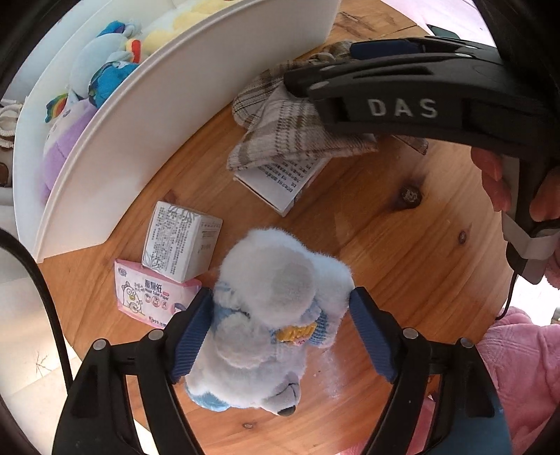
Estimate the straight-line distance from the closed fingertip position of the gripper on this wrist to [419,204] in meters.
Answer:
0.134

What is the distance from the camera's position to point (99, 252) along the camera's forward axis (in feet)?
0.571

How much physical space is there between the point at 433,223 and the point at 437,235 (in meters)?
0.011

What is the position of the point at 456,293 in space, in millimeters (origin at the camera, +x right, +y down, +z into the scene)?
(171, 55, 152)

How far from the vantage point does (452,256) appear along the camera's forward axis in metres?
0.151

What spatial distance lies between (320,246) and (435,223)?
107mm

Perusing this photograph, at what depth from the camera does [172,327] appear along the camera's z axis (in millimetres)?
80

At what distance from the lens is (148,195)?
0.166 metres

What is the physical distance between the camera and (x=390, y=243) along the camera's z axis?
155mm

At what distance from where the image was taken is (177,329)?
0.079 meters

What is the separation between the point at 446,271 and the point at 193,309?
0.662 feet

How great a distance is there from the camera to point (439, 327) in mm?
154

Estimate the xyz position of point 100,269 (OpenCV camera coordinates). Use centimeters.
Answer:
(-19.9, 3.5, 17.4)

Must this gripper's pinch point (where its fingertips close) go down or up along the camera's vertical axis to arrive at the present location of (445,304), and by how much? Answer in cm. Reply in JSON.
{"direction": "down", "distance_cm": 2.9}

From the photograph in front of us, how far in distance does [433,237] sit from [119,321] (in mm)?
325

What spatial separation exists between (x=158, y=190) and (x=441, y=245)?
0.255 m

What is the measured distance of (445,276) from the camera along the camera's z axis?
0.152 metres

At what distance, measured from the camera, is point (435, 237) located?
5.97 inches

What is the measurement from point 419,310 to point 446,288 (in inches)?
1.40

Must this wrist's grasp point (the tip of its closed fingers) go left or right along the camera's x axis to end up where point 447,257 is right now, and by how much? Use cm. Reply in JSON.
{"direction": "right", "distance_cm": 15.2}

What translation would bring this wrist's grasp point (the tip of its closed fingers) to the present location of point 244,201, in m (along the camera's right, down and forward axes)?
(-0.028, -0.063, 0.034)

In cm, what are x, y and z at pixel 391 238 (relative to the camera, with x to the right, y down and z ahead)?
(8.8, 0.0, 15.4)
